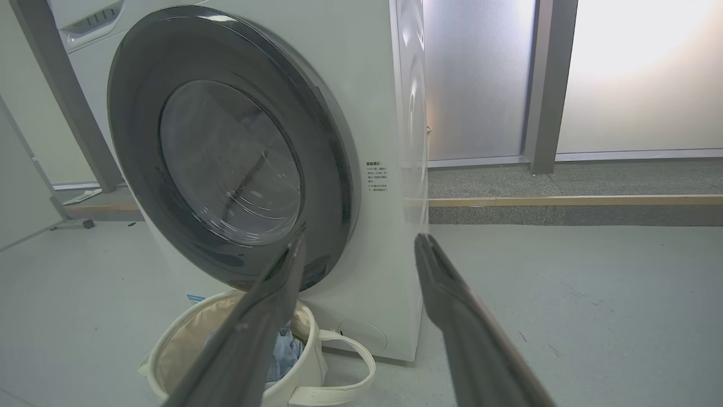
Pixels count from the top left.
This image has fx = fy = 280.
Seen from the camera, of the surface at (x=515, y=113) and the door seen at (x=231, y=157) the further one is the surface at (x=515, y=113).
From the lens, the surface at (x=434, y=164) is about 118.9 centimetres away.
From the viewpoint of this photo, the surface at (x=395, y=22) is 32.3 centimetres away.
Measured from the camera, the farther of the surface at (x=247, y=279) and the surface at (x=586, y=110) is the surface at (x=586, y=110).
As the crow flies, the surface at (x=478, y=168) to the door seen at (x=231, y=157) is 98.3 centimetres.
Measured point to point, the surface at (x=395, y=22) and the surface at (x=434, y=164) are 91.0 centimetres apart.
